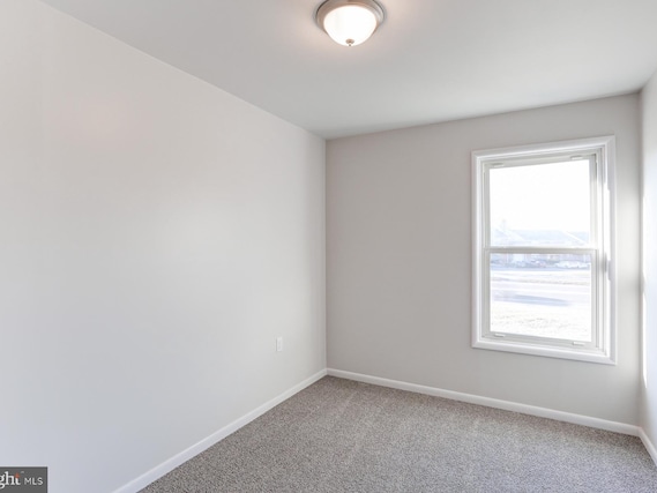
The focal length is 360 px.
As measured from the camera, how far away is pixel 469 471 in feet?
7.13

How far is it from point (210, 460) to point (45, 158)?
1.96m

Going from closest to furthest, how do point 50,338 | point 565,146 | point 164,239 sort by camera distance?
1. point 50,338
2. point 164,239
3. point 565,146

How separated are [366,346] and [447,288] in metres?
1.02

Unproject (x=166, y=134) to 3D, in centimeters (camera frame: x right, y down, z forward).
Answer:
(-98, -68, 221)

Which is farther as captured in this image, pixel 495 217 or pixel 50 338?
pixel 495 217

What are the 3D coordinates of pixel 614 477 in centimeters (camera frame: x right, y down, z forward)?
(170, 137, 208)

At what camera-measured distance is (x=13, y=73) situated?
5.20 feet

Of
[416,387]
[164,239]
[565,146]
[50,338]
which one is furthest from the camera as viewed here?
[416,387]

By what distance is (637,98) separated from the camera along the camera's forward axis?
2498 millimetres

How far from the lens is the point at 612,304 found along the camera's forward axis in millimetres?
2583

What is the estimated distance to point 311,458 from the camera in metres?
2.31

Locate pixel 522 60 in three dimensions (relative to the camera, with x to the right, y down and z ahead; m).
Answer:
(1.15, -1.10, 2.09)

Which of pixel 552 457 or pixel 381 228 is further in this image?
pixel 381 228

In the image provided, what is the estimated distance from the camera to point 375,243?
11.6 ft

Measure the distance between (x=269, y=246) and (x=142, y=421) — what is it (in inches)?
59.8

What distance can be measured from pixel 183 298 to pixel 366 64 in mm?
1855

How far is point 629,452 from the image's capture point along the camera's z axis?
232 centimetres

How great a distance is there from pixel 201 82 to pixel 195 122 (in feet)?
0.91

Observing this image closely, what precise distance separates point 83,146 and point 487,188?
116 inches

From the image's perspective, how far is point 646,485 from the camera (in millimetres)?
2009

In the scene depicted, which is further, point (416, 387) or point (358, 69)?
point (416, 387)

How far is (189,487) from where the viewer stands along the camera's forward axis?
6.72 ft
